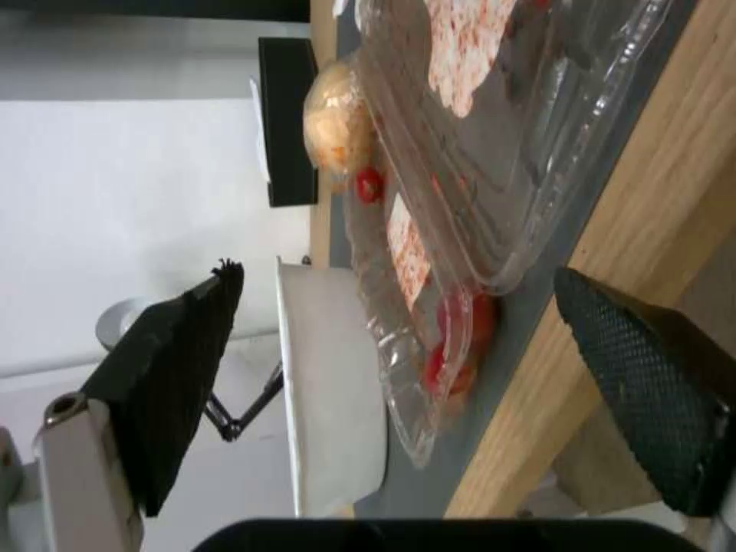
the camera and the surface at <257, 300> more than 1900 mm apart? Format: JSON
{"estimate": false}
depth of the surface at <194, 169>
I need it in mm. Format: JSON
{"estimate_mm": 817}
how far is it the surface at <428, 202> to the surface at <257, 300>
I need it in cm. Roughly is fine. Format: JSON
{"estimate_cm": 93}
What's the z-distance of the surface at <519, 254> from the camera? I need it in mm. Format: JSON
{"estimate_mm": 159}
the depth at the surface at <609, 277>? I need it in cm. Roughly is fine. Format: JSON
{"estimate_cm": 12}
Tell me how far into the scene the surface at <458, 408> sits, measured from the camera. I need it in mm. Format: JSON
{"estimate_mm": 225}
